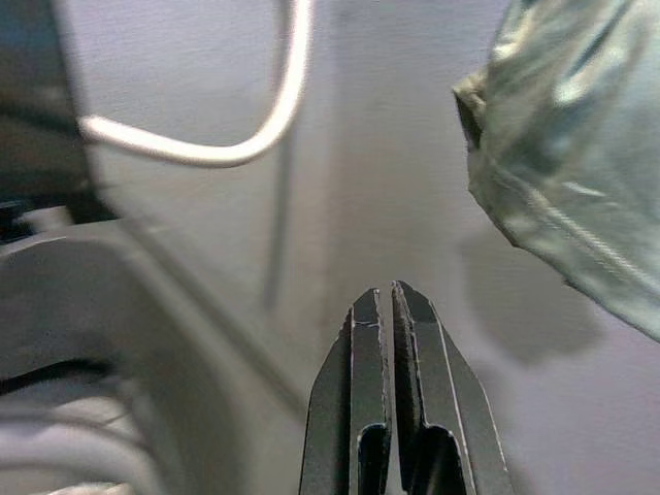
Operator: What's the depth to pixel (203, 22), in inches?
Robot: 17.7
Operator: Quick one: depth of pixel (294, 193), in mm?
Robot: 639
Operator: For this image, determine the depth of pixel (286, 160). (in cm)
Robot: 60.1
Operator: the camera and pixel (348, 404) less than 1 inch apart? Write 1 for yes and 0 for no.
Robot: 0
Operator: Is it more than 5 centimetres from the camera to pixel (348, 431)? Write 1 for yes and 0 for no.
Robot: 1
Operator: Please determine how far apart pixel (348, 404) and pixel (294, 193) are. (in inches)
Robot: 22.8
